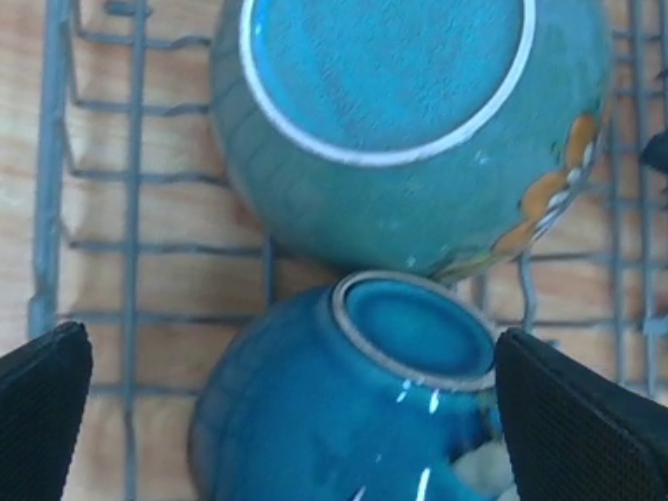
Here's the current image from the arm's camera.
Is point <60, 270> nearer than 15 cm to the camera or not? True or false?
False
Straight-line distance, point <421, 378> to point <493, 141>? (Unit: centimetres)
Roughly 7.3 cm.
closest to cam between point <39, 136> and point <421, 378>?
Point <421, 378> sits closer.
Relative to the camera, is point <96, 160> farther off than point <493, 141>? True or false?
True
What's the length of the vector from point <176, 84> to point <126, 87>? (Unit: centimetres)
Estimated: 2.1 cm.
